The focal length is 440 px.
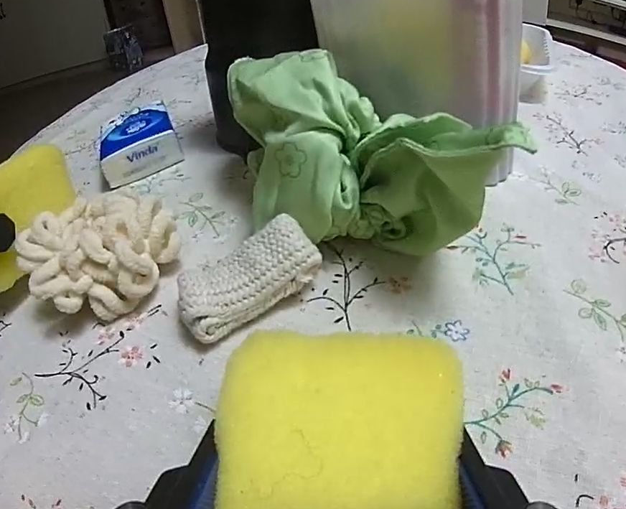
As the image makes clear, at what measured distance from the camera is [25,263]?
0.531 ft

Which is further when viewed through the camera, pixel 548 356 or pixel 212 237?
pixel 212 237

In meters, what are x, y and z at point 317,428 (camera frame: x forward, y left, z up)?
(0.097, -0.001, -0.041)

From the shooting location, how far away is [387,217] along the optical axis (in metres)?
0.171

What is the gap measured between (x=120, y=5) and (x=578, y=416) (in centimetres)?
299.7

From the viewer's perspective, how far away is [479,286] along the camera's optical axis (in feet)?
0.549

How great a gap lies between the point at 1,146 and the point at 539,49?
251.8 centimetres

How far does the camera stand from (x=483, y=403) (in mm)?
129

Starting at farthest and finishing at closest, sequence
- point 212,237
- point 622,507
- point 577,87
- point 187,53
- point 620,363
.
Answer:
1. point 187,53
2. point 577,87
3. point 212,237
4. point 620,363
5. point 622,507

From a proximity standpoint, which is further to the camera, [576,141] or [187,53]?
[187,53]

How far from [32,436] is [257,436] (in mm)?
105

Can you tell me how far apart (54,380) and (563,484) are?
192mm

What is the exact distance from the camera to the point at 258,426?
0.099 meters

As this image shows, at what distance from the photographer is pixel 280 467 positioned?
91 mm

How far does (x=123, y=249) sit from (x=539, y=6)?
195.7cm

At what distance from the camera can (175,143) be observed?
268 mm

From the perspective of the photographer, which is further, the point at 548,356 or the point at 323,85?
the point at 323,85

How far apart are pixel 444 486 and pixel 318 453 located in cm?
3.0

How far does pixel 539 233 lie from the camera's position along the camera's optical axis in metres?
0.187

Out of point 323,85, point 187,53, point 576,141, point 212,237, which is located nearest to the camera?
point 323,85

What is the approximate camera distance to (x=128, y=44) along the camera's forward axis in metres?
2.293

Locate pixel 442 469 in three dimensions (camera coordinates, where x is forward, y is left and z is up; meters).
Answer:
(0.088, -0.030, -0.048)

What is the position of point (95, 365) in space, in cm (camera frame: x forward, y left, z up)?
(15.9, 8.9, -4.2)
